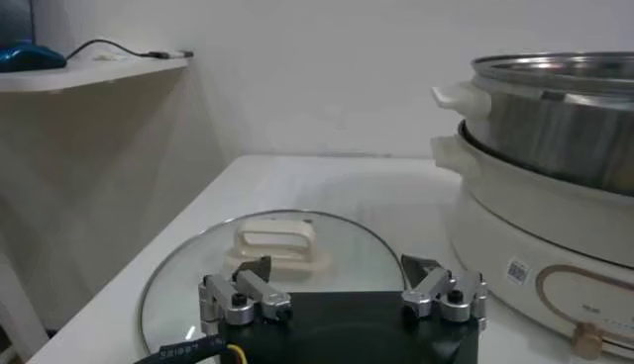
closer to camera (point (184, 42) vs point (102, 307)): Point (102, 307).
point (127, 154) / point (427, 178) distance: 73.9 centimetres.
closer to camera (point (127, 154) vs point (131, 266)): Point (131, 266).
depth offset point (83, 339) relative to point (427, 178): -31.0 centimetres.
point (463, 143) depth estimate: 34.2 centimetres.
